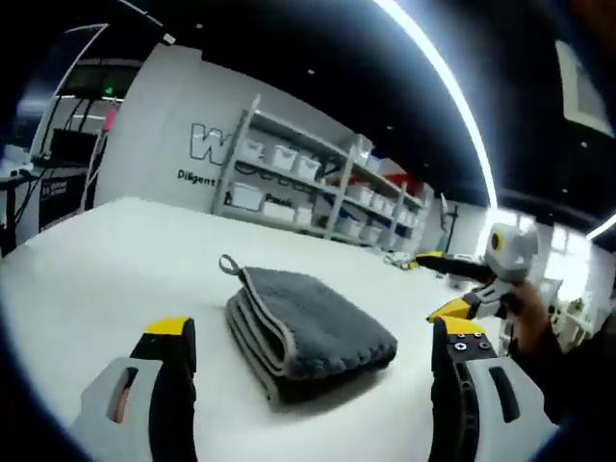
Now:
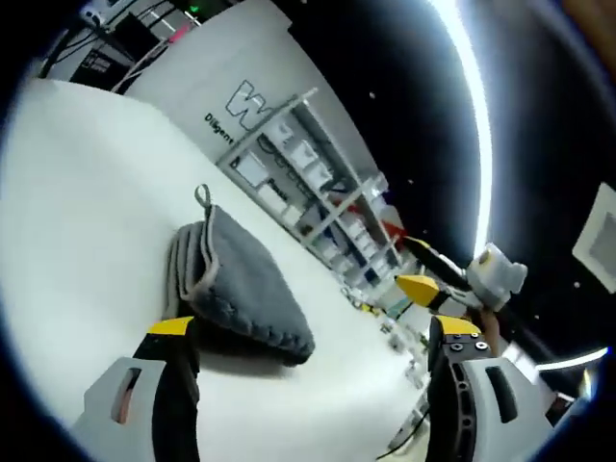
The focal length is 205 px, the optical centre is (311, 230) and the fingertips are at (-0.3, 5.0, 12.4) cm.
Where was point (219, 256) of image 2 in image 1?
[283, 322]
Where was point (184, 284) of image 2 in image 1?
[269, 361]
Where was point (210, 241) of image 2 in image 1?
[265, 309]
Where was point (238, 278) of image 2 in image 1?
[312, 329]
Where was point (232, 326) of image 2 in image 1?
[329, 372]
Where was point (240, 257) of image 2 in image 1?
[294, 302]
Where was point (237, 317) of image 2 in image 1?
[330, 364]
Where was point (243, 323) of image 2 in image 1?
[337, 365]
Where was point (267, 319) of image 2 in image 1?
[352, 347]
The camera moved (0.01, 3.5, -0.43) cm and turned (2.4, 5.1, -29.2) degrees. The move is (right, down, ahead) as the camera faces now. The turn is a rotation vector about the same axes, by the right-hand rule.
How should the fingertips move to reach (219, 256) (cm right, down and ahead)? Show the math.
In image 1: (283, 322)
Lens distortion: small
Corrected for the turn = (283, 322) rotated by (-2.4, -5.1, 29.2) degrees = (218, 303)
Disparity in y = 303 - 256 = 47 px
Pixels from centre = 303 - 230 = 73 px
Depth = (focal length * move down - pixels from centre * move ahead) / disparity = (205 * 3.5 - 73 * (-0.43)) / 47 = (717.5 - (-31.39)) / 47 = 748.89 / 47 = 15.9 cm
Right of the camera ≈ -7.8 cm
Down from the camera ≈ 2.2 cm
Offset = (right, down, depth) - fingertips = (-7.8, 2.2, 15.9) - (-0.3, 5.0, 12.4) = (-7.5, -2.8, 3.5) cm
If I closed now, would that point be between the fingertips? no
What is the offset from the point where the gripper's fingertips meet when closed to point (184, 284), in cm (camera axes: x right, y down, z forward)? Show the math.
In image 1: (269, 361)
Lens distortion: too large to triangulate
Estimated depth ≈ 14.8 cm
Right of the camera ≈ -11.0 cm
Down from the camera ≈ 4.7 cm
Offset = (right, down, depth) - fingertips = (-11.0, 4.7, 14.8) - (-0.3, 5.0, 12.4) = (-10.7, -0.3, 2.4) cm
If I closed now, would that point be between the fingertips? no
